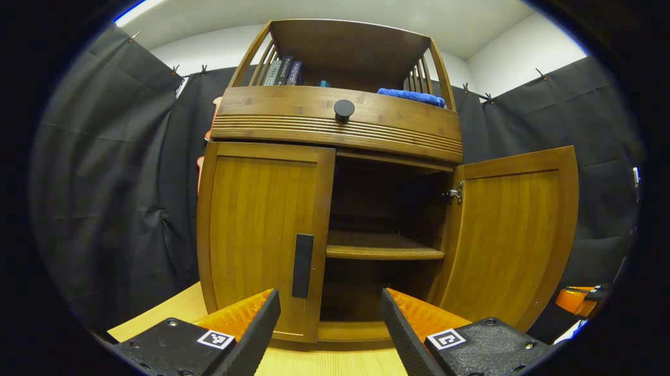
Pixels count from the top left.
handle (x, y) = <302, 265>
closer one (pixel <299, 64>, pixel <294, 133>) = Pixel <294, 133>.
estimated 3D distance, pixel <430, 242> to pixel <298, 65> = 29.8 inches.
